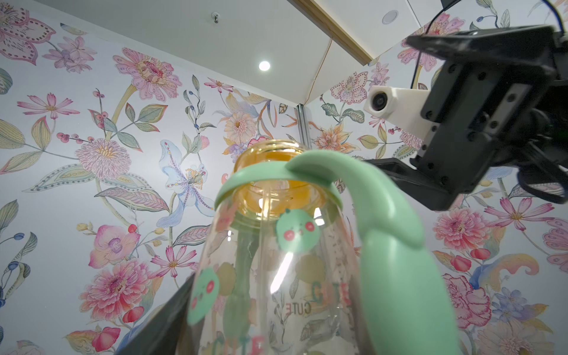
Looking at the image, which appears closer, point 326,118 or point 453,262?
point 453,262

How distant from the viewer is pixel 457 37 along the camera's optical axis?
0.408ft

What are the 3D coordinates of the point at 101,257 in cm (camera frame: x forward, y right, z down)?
(44.2, -40.0, 17.5)

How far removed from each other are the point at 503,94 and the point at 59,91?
761 mm

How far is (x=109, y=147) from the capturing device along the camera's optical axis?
498 mm

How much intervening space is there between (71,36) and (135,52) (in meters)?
0.13

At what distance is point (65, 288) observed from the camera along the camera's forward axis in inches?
15.62

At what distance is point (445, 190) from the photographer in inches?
6.72

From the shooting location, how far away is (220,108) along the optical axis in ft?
2.43

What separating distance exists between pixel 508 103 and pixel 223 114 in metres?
0.73

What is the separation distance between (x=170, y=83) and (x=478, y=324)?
1.09m

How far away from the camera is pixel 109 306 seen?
0.43 metres

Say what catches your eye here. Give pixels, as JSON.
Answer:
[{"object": "clear baby bottle", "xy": [276, 277]}, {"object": "mint-green two-handled collar", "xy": [384, 230]}]

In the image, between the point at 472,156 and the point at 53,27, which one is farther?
the point at 53,27

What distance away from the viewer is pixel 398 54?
69.6 cm

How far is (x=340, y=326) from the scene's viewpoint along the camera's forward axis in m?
0.06

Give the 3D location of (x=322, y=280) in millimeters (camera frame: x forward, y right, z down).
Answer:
(60, 12, 30)

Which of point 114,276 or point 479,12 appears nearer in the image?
point 114,276
